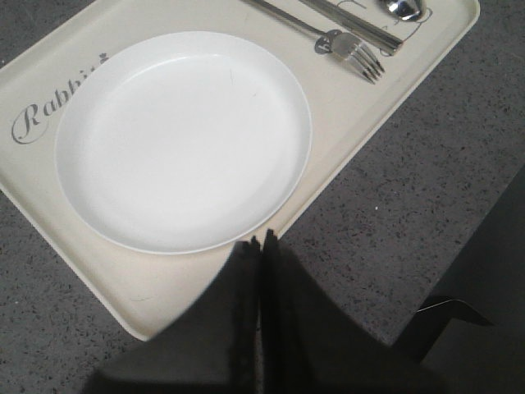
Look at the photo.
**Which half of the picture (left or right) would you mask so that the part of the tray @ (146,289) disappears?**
Left.

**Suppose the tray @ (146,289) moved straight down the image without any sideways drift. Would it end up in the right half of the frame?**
No.

